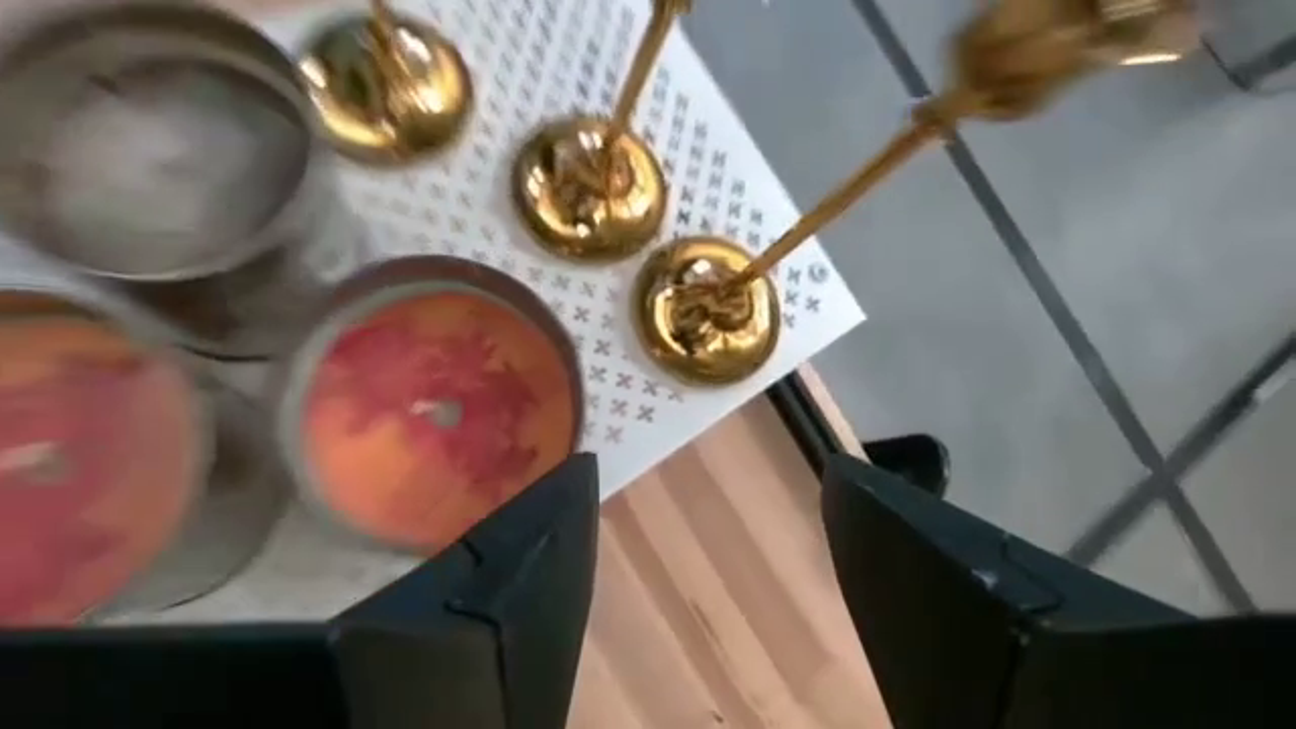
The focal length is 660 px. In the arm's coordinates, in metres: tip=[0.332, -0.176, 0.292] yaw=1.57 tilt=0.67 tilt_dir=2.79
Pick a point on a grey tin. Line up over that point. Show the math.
Grey tin: at (132, 150)
Going straight down, the gripper lands at: (631, 500)
Gap right in the image ≈ -0.131 m
Gap up in the image ≈ 0.085 m
Image right, in the arm's axes = (cos(yaw), sin(yaw)) = (cos(1.57), sin(1.57)) = (0.001, 1.000)
Image up, in the arm's axes = (-sin(yaw), cos(yaw)) = (-1.000, 0.001)
Move = gap right · image right + gap up · image up = -0.131 · (0.001, 1.000) + 0.085 · (-1.000, 0.001) = (-0.085, -0.131) m
New position = tip + move = (0.332, -0.176) + (-0.085, -0.131) = (0.247, -0.307) m
Distance to move = √((-0.085)² + (-0.131)²) = 0.156 m
Lined up before moving (within 0.02 m)? 0.156 ≥ 0.02, so no
